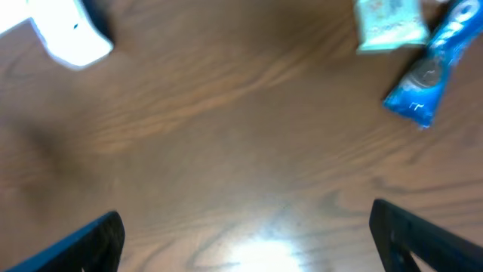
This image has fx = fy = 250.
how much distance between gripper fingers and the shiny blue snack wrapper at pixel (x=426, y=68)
34.9 cm

